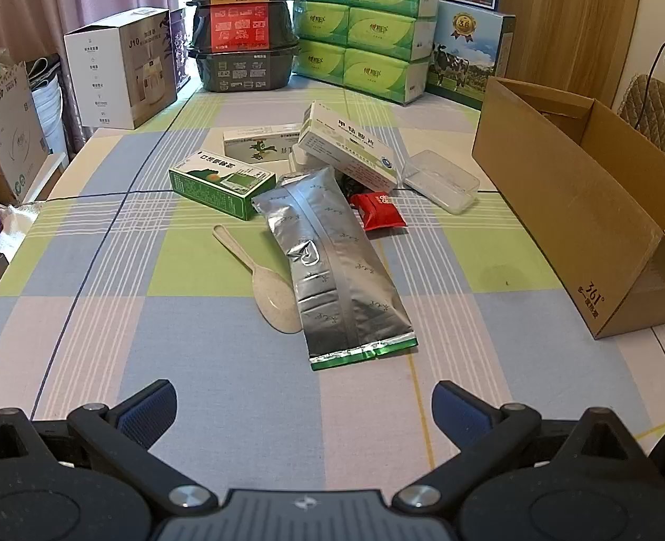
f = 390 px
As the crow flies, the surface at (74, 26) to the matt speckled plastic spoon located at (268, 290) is 161 cm.
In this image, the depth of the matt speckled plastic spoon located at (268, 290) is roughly 33 cm.
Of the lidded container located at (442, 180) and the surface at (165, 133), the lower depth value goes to the lidded container located at (442, 180).
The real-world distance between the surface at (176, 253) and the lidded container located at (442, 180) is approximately 32 cm.
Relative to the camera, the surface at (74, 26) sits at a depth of 111 cm.
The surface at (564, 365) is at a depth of 29 cm.
